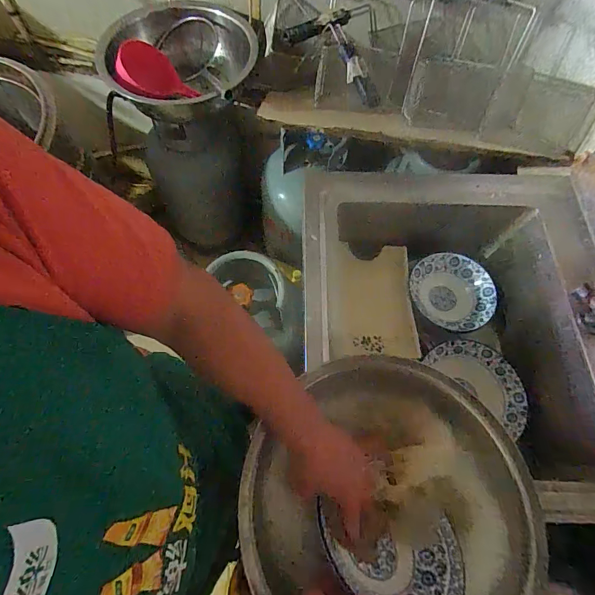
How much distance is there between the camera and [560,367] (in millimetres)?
739

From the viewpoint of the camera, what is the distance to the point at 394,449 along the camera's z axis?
536 mm

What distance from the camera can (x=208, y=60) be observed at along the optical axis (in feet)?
3.269

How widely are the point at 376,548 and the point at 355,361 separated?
0.237m

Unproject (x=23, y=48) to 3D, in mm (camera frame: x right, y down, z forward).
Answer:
(-915, -832, 1125)

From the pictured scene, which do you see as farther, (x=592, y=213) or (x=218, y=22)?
(x=218, y=22)

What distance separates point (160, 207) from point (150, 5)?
58.1cm

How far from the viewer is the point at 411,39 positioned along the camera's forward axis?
935mm

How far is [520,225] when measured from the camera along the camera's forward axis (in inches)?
32.42

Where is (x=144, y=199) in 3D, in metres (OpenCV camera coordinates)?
(-0.527, -0.340, 1.213)

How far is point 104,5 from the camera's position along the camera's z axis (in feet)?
3.192

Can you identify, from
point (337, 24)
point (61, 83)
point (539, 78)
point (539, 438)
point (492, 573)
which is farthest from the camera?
point (61, 83)

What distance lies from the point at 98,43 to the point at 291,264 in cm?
92.6

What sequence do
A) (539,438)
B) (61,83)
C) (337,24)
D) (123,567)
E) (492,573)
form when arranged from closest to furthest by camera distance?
(123,567), (492,573), (539,438), (337,24), (61,83)

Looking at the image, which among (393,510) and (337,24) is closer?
(393,510)

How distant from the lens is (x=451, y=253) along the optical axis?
933mm

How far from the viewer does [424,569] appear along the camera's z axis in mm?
498

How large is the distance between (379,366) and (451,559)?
0.247 m

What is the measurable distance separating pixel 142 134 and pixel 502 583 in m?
1.577

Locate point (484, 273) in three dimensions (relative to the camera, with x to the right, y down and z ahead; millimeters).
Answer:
(449, -62, 916)

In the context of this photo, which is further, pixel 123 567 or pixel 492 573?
pixel 492 573

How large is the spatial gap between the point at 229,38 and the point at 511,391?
3.728 ft

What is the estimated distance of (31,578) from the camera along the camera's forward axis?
18.4cm
